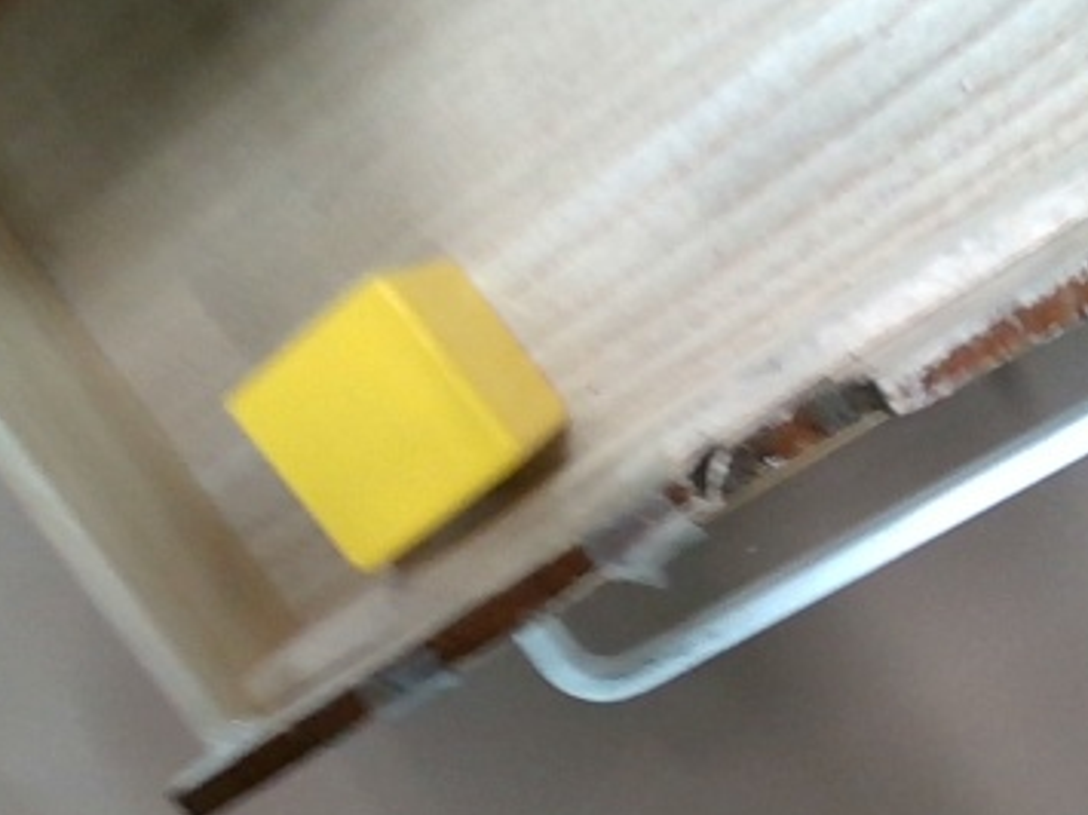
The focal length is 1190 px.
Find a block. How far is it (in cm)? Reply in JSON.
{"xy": [393, 409], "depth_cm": 25.6}
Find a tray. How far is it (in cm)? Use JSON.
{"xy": [841, 102], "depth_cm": 26.6}
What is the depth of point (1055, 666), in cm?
40.9
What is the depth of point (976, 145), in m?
0.26
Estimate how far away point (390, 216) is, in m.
0.29
